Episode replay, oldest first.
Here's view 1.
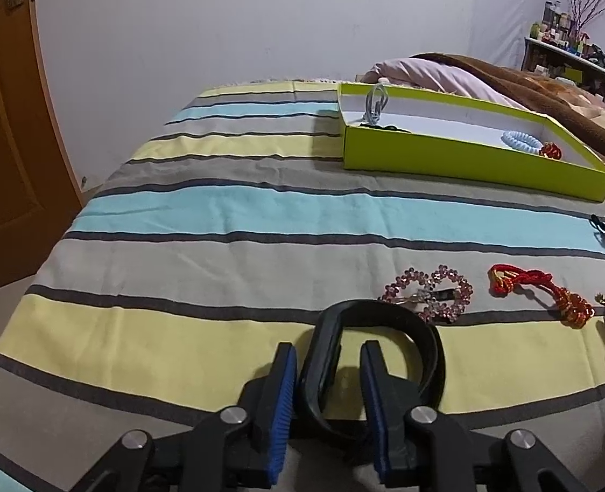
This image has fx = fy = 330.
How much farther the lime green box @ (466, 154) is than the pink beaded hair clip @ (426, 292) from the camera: 7.7cm.
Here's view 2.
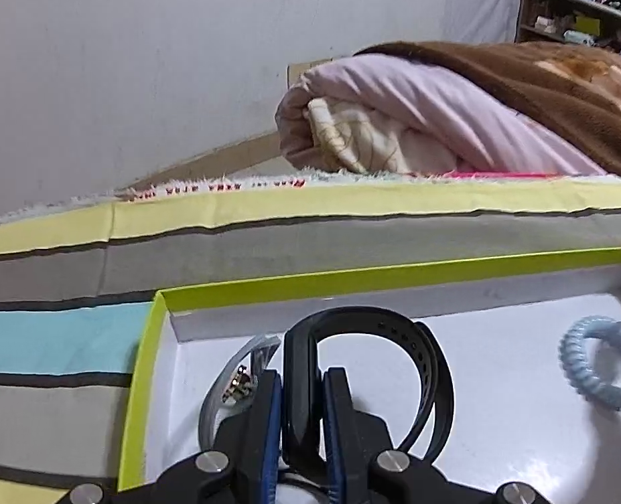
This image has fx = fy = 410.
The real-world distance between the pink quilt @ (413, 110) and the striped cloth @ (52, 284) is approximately 42.9cm.
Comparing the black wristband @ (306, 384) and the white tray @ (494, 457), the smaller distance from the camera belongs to the black wristband.
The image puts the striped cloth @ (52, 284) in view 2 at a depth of 21.4cm.
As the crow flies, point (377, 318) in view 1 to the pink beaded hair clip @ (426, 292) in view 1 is 2.9cm.
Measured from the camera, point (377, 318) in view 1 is 13.8cm away.
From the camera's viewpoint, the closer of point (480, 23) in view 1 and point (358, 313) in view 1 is point (358, 313) in view 1.
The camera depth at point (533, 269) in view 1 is 16.5cm.
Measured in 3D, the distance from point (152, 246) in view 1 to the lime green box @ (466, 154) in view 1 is 22.7cm.
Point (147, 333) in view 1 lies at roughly 13.6cm from the camera.
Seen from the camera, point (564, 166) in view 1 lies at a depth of 21.5cm.
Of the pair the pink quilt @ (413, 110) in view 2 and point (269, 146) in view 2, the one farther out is point (269, 146) in view 2.
